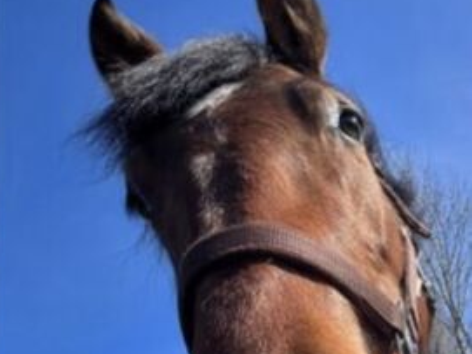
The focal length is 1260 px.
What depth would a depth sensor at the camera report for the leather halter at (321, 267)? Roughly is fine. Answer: 40 inches
